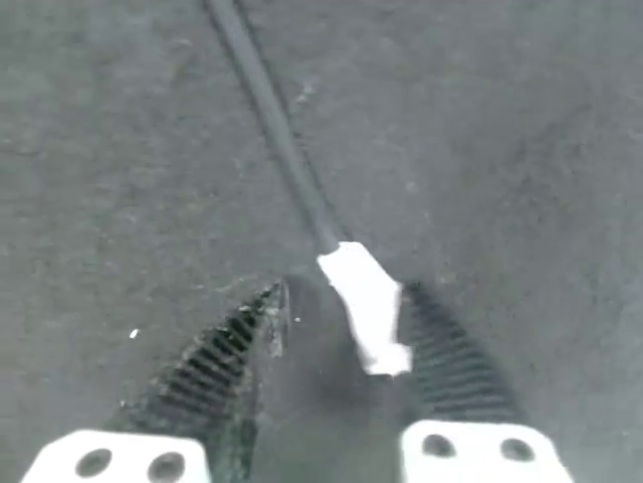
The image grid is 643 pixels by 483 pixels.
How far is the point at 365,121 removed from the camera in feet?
0.35

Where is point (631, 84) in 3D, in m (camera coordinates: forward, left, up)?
(0.116, -0.080, 0.038)

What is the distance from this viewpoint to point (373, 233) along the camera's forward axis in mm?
122

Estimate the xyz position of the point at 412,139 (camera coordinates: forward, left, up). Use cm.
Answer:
(11.2, -2.4, 2.3)

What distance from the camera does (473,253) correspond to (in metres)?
0.13

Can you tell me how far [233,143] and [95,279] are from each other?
0.05 metres

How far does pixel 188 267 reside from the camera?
116 millimetres

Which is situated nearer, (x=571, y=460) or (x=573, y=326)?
(x=573, y=326)

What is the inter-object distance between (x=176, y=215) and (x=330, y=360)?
0.06m

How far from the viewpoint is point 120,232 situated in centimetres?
10.9

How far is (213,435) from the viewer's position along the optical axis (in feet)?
0.27

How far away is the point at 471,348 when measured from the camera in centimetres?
9.9

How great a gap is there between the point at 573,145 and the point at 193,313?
11.0 cm

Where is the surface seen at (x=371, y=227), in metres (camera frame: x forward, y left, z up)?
(0.121, -0.015, 0.002)

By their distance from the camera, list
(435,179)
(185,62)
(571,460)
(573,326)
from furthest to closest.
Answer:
(571,460), (573,326), (435,179), (185,62)

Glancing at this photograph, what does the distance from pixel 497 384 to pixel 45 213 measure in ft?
0.34

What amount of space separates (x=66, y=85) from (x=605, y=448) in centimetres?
22.7

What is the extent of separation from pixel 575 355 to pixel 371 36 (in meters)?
0.13

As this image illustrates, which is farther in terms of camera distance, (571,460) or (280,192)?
(571,460)

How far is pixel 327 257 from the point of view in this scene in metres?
0.12

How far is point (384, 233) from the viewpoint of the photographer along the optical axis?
12.3 cm

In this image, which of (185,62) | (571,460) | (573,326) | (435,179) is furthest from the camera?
(571,460)

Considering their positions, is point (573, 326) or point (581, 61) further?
point (573, 326)
